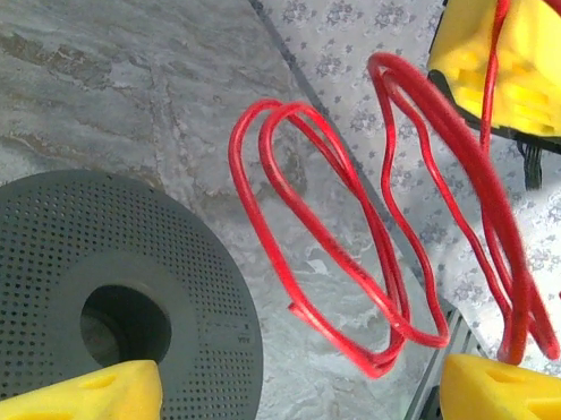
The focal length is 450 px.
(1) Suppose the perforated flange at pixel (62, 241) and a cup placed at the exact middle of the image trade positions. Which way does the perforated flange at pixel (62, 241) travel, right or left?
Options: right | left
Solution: right
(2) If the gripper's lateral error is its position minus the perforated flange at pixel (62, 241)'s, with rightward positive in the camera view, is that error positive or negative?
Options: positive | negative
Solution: positive
